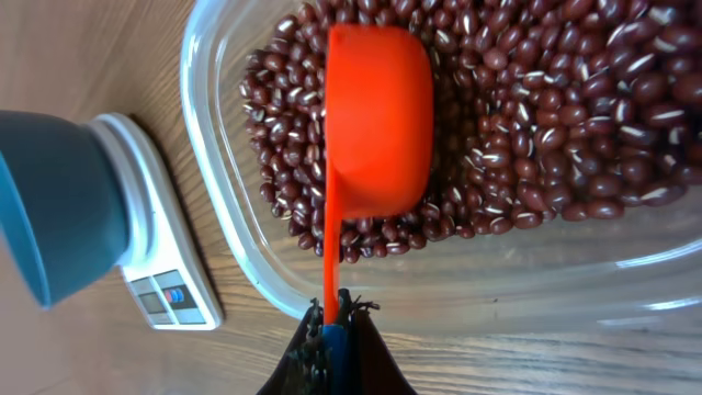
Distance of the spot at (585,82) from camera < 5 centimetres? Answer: nope
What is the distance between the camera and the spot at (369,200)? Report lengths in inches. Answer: 4.1 inches
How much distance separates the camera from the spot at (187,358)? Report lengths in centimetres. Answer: 40.3 centimetres
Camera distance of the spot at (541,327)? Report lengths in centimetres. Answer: 14.6 centimetres
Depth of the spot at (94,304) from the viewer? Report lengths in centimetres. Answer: 60.9 centimetres
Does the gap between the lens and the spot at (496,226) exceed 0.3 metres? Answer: nope
